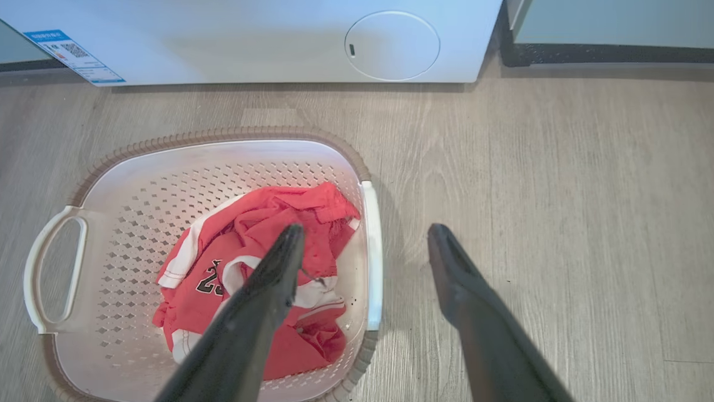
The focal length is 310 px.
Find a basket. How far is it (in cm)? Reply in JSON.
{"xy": [167, 178], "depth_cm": 33.2}
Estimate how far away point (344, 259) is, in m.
0.368
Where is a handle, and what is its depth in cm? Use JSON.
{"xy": [45, 325], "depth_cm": 24.7}
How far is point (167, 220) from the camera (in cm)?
36.9
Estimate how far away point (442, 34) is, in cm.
33.6
